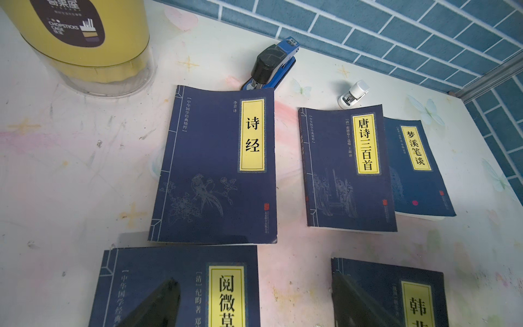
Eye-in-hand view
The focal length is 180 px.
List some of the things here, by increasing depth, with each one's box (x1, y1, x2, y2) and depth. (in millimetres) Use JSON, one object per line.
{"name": "dark blue book", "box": [331, 258, 449, 327], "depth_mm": 77}
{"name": "dark blue book", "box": [89, 245, 260, 327], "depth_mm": 150}
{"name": "yellow plastic container", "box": [0, 0, 154, 97], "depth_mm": 163}
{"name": "dark blue book", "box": [148, 86, 277, 244], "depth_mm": 206}
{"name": "blue black stapler", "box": [241, 37, 300, 90], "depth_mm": 233}
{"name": "dark blue book", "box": [298, 105, 397, 232], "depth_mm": 267}
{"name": "dark blue book", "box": [384, 117, 456, 220], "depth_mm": 299}
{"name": "small white cylinder", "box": [349, 80, 369, 99], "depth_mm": 309}

